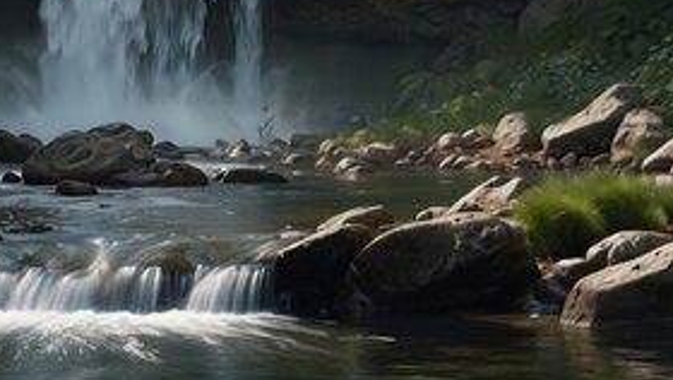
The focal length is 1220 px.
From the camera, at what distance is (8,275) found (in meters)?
9.48

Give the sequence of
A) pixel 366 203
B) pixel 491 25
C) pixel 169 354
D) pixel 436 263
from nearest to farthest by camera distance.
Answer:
1. pixel 169 354
2. pixel 436 263
3. pixel 366 203
4. pixel 491 25

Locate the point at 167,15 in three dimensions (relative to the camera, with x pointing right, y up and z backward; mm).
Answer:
(-4234, 4348, -30250)

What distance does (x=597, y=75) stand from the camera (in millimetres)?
24386

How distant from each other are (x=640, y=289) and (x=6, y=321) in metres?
4.35

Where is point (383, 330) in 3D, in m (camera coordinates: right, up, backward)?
(0.30, -0.92, -8.13)

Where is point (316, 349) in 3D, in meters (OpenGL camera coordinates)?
(-0.13, -0.96, -7.45)

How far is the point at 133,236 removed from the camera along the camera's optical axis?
11223 millimetres

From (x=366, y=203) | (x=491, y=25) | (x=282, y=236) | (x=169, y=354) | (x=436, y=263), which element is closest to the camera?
(x=169, y=354)

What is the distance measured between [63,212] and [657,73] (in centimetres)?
1142

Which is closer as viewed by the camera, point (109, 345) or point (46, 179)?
point (109, 345)

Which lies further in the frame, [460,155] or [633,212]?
[460,155]

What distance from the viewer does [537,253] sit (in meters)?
9.80

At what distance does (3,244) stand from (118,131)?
11539mm

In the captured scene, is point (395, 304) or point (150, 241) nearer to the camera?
point (395, 304)

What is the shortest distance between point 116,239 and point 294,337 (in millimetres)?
3662

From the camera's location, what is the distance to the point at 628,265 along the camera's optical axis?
27.6 feet

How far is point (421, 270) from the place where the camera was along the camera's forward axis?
889 centimetres

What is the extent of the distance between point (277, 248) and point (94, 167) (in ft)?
26.8

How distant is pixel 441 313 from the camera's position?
875cm

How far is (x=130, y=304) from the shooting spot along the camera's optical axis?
30.4 feet

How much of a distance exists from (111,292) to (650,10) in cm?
1831

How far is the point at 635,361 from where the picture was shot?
269 inches
